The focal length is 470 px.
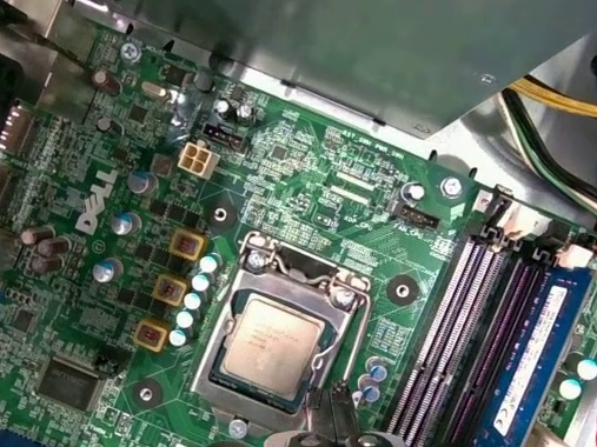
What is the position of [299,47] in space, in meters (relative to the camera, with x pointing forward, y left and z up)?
(0.144, 0.000, 0.054)

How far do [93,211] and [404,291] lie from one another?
0.406ft

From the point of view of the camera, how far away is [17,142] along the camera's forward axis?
0.177m

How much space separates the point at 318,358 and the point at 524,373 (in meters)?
0.072

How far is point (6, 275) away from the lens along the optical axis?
180 mm

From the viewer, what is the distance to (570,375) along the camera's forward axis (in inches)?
6.83

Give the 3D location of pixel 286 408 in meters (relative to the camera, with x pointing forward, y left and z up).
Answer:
(0.175, 0.004, -0.070)

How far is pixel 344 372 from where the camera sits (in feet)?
0.584

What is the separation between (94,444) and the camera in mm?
180

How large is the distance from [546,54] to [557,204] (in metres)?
0.111

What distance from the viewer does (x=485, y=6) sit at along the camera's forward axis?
0.084 metres

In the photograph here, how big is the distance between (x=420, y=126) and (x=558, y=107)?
45mm

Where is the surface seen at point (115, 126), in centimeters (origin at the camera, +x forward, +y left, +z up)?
(17.3, 6.8, 3.6)

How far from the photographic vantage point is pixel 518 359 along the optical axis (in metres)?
0.163

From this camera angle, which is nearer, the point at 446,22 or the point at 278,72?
the point at 446,22

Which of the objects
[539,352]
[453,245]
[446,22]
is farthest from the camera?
[453,245]

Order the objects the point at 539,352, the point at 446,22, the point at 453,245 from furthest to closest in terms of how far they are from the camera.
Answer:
the point at 453,245
the point at 539,352
the point at 446,22

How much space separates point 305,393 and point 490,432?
6.7 centimetres

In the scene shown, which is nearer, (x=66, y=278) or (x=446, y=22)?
(x=446, y=22)

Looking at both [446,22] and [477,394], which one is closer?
[446,22]

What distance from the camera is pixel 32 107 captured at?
179 mm

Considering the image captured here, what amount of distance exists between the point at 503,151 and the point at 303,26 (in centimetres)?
10.4

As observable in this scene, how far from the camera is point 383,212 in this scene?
178mm
